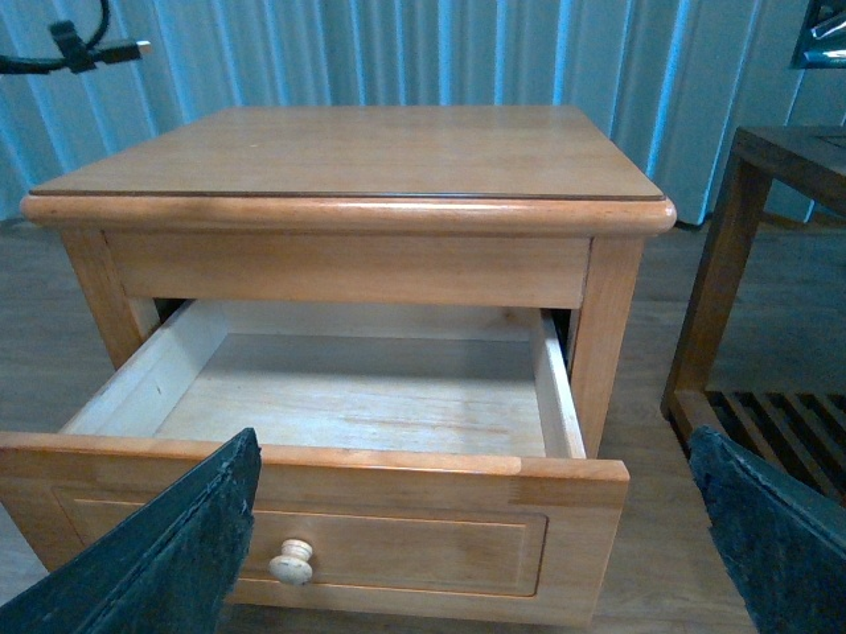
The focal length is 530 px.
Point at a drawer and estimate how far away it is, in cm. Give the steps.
Location: (424, 461)
Endpoints: (55, 434), (626, 472)
Apparent size = sqrt((626 - 55)^2 + (472 - 434)^2) = 572 px
Physical size ≈ 32.2 cm
Depth = focal length * physical size / apparent size = 530 * 32.2 / 572 = 29.8 cm
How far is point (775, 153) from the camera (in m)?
0.583
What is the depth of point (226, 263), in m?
0.413
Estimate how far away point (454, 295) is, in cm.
40.9
